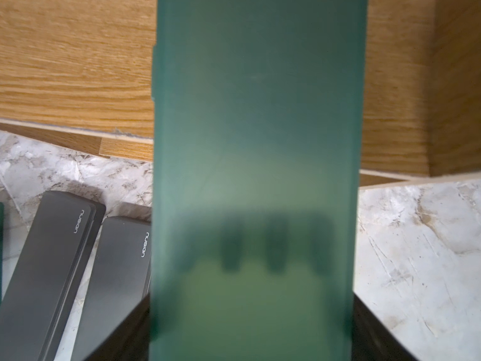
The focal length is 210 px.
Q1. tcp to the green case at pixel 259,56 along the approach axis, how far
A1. 0.6 in

